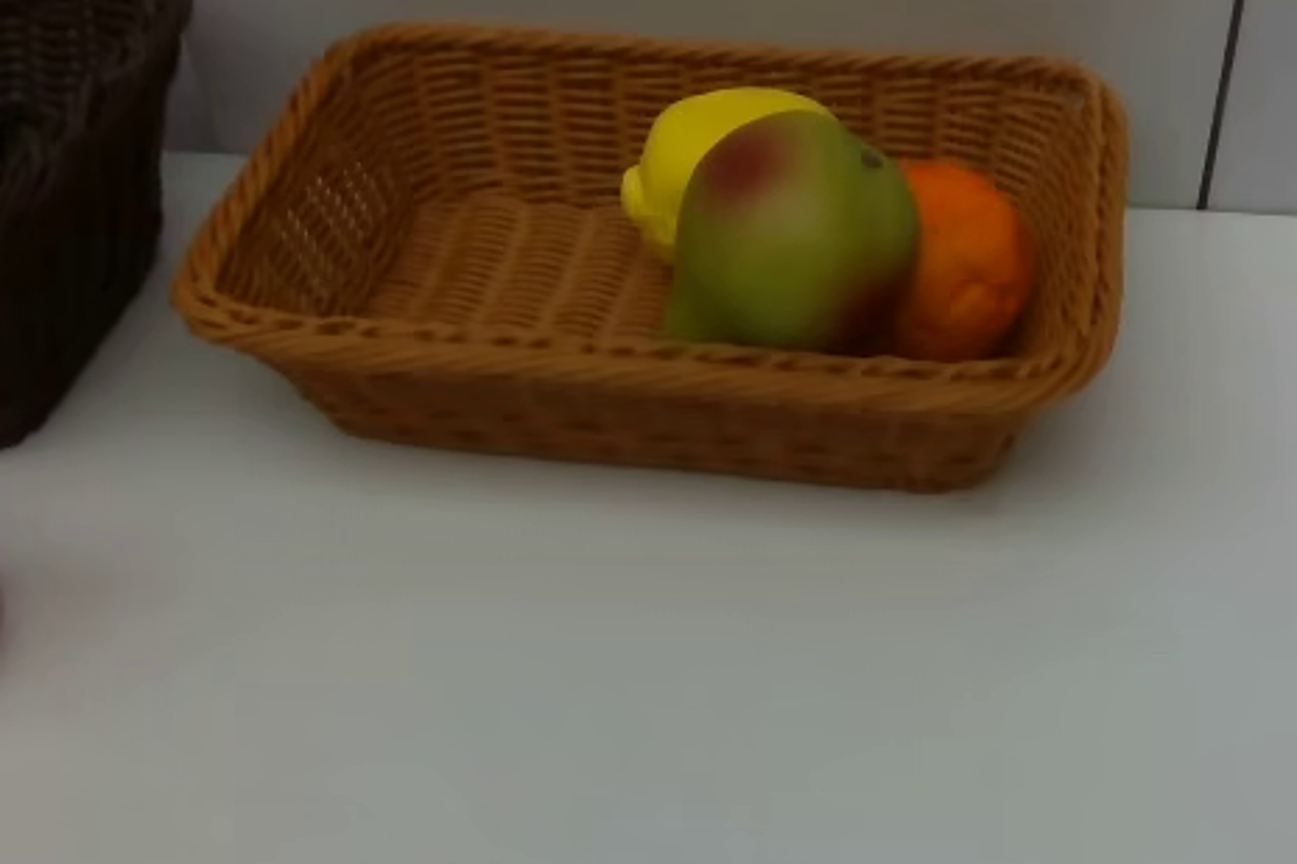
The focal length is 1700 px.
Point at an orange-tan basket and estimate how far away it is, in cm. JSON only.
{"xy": [420, 247], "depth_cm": 66.4}
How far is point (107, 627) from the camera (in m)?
0.54
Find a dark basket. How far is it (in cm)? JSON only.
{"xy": [4, 286], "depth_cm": 56.0}
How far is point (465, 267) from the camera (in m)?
0.66
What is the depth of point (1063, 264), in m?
0.57
